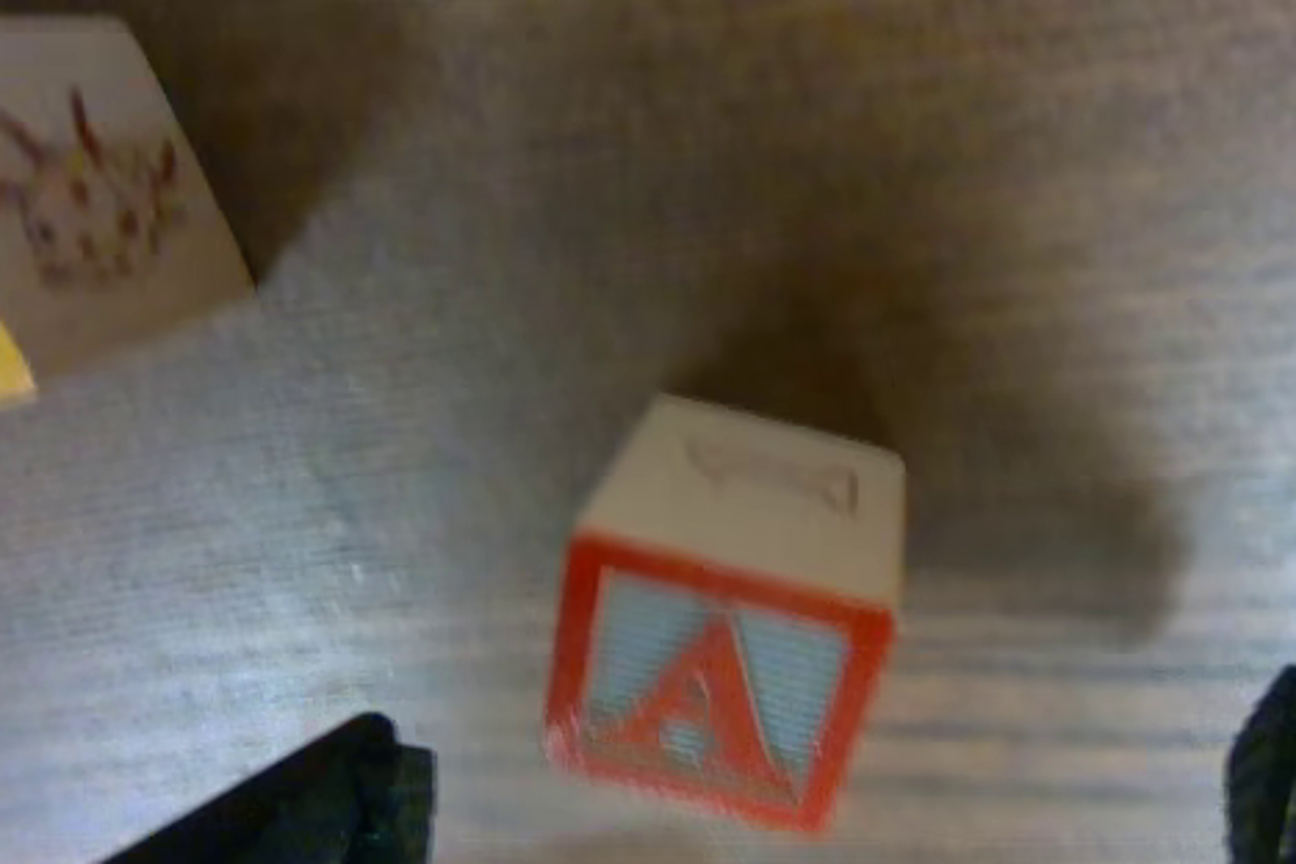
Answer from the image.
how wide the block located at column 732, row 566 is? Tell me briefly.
Something like 2.9 cm.
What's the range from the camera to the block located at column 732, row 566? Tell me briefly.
Close to 7.8 cm.
